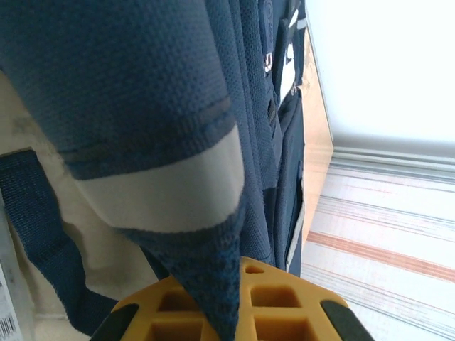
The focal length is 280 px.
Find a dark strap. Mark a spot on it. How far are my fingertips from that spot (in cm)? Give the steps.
Where the fingertips would meet: pixel (227, 269), depth ≈ 9.4 cm
Dark strap: pixel (36, 219), depth ≈ 16.0 cm
Forward = object depth - fingertip depth = 16.0 - 9.4 = 6.6 cm
Right of the fingertips ≈ -11.1 cm
Down from the fingertips ≈ -0.4 cm
Straight-line distance = sqrt(forward^2 + right^2 + down^2) = sqrt(6.6^2 + (-11.1)^2 + (-0.4)^2) = 12.9 cm
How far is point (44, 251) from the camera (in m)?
0.16
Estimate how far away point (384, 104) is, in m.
0.63
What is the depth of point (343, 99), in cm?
67.4
